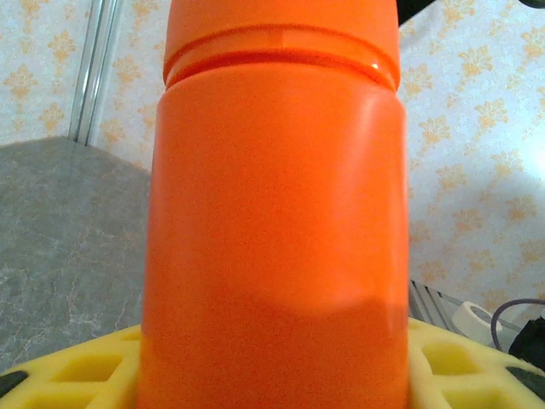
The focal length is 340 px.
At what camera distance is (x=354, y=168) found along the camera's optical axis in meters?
0.05

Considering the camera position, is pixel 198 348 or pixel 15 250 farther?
pixel 15 250

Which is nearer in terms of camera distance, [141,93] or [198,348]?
[198,348]

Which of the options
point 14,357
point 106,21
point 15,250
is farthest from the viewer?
point 106,21

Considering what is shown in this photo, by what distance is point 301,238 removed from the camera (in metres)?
0.05

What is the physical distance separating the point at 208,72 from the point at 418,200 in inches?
25.81

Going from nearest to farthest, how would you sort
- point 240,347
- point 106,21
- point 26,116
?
point 240,347 → point 26,116 → point 106,21

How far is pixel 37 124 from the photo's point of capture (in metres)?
0.58

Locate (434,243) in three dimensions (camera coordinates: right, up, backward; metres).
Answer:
(0.330, -0.075, -0.660)

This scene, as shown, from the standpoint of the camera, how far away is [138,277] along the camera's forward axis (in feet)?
1.26

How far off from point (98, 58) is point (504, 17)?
2.288ft

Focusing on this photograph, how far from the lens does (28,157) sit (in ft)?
1.70

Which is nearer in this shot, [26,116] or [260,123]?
[260,123]

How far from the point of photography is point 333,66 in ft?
0.17

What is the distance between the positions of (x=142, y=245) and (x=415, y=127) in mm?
497

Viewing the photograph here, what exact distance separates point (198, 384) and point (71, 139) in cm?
74.4

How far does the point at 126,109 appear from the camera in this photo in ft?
2.16

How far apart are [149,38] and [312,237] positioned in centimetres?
67.7

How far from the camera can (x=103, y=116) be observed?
669 millimetres

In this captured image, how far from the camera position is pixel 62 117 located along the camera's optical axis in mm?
629

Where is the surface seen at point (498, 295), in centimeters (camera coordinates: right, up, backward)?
(47.0, -18.4, -67.7)

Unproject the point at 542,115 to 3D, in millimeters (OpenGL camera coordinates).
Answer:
(469, 153, -567)
